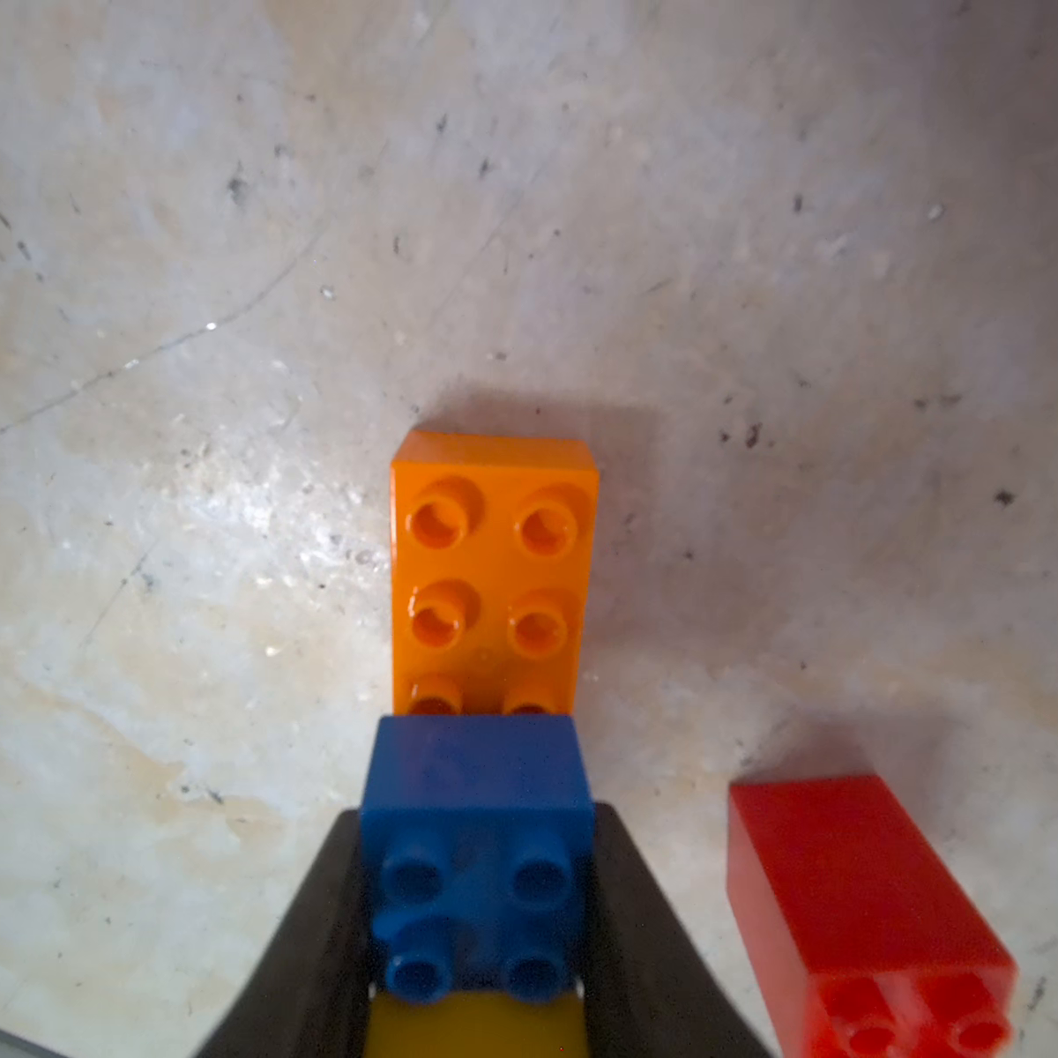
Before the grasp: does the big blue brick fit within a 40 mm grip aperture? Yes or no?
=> yes
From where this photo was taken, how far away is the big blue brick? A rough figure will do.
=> ~77 mm
